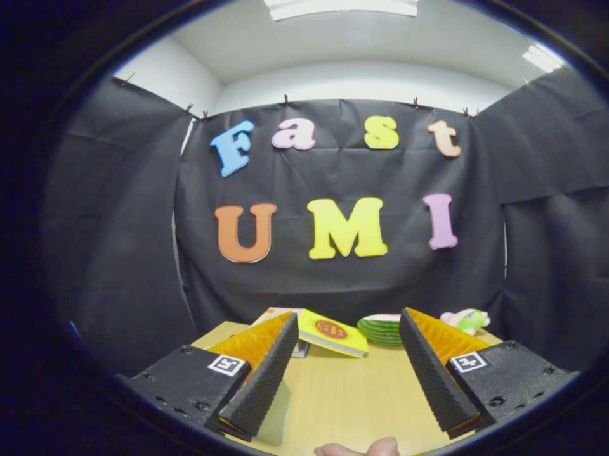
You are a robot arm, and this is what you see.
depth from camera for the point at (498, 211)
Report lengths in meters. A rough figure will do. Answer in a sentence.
From the lens, the point at (498, 211) is about 0.76 m away.
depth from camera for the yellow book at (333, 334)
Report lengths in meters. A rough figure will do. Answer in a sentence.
From the lens, the yellow book at (333, 334) is about 0.59 m away.
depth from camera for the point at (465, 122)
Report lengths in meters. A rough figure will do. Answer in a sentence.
From the lens, the point at (465, 122) is about 0.84 m away.
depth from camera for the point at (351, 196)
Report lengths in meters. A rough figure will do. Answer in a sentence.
From the lens, the point at (351, 196) is about 0.92 m away.
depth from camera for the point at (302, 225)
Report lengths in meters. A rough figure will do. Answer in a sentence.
From the lens, the point at (302, 225) is about 0.94 m away.
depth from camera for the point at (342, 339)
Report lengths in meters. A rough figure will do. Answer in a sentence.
From the lens, the point at (342, 339) is about 0.56 m away.
